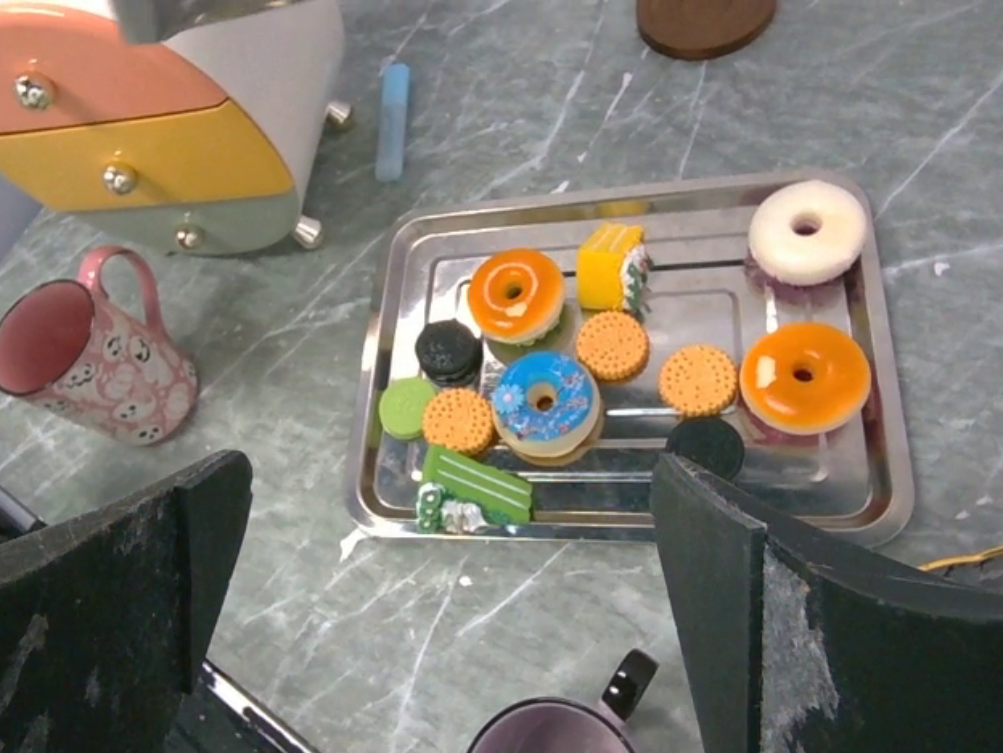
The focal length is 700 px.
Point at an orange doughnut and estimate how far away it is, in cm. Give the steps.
Location: (806, 366)
Edge pixels: (805, 322), (805, 435)
Span in the image = 435 - 322 = 113 px
Physical span: about 6.9 cm
Depth = focal length * physical span / span in the image = 700 * 6.9 / 113 = 42.7 cm
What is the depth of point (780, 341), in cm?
41.6
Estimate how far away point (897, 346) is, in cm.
42.6
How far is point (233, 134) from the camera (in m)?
0.439
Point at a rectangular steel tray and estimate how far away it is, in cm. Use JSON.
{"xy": [835, 481], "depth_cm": 40.6}
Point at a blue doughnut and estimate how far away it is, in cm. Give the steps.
Location: (545, 369)
Edge pixels: (499, 417), (587, 373)
Span in the image = sqrt((587 - 499)^2 + (417 - 373)^2) = 98 px
Physical span: about 6.2 cm
Depth = focal length * physical span / span in the image = 700 * 6.2 / 98 = 44.3 cm
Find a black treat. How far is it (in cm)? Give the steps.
Location: (706, 441)
Edge pixels: (676, 426), (742, 458)
Span in the image = sqrt((742 - 676)^2 + (458 - 426)^2) = 73 px
Physical span: about 4.3 cm
Depth = focal length * physical span / span in the image = 700 * 4.3 / 73 = 41.2 cm
